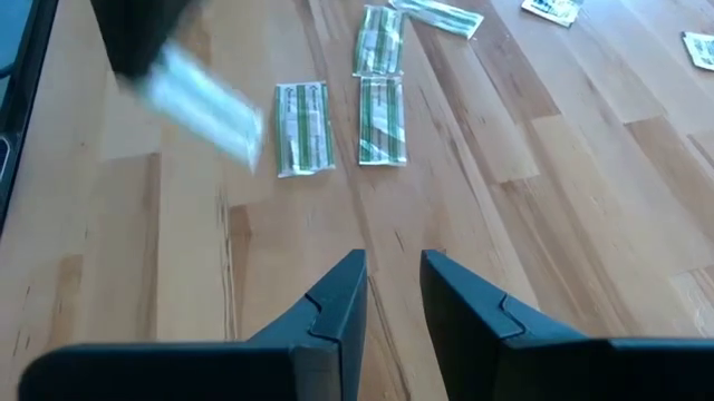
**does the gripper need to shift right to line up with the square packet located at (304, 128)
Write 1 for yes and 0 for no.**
0

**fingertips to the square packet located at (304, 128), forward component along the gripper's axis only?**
0.181 meters

